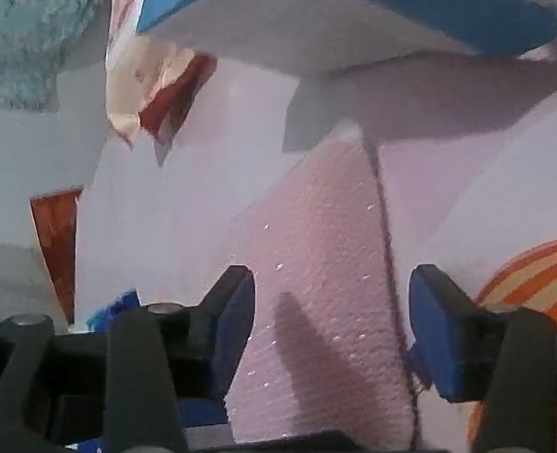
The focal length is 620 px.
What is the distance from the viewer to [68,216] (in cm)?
157.6

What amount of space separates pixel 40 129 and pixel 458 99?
200.5cm

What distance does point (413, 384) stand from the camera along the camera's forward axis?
16.1cm

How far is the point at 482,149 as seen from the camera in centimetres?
14.2

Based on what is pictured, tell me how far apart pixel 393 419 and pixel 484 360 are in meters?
0.079

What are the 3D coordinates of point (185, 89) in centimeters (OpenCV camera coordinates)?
(-5.6, -8.1, 35.9)

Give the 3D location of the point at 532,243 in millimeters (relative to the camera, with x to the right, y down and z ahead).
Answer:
(55, 5, 126)

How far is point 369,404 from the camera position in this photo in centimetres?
16.6

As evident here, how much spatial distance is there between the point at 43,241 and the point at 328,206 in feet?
4.889

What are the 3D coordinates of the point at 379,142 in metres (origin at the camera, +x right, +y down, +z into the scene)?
(0.030, -0.025, 0.179)

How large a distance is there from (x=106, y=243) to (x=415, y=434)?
16.50 inches

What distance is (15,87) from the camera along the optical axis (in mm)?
1789

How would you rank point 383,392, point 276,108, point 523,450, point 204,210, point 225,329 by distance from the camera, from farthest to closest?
point 204,210, point 276,108, point 383,392, point 225,329, point 523,450

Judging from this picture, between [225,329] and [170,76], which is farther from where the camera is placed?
[170,76]

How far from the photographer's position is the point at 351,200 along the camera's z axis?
18.1cm

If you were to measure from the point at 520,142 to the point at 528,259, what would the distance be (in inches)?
1.07

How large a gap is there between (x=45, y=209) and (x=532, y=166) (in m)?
1.628

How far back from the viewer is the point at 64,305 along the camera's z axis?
156.6cm

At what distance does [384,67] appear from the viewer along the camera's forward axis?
0.588ft

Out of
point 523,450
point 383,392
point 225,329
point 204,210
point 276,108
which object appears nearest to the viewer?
point 523,450

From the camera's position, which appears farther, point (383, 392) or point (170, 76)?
point (170, 76)

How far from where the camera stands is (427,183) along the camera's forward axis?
0.522 ft
